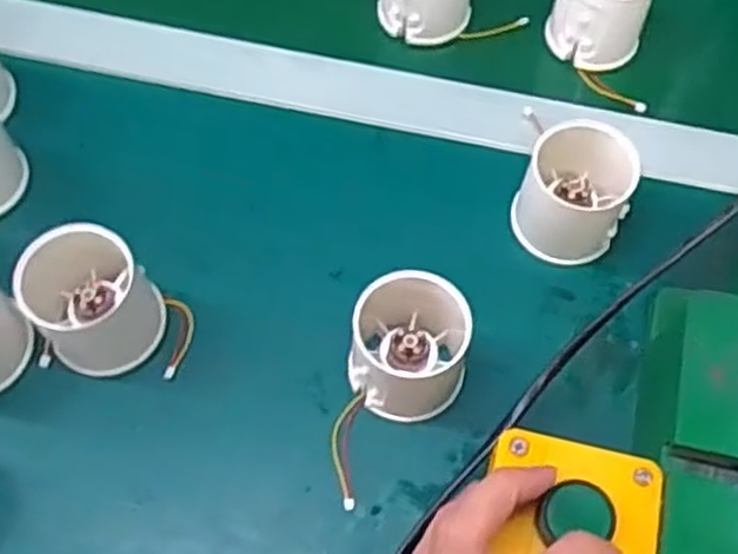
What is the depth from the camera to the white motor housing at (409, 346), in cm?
38.9
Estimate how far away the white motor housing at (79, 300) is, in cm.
40.1
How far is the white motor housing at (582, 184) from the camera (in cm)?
43.1
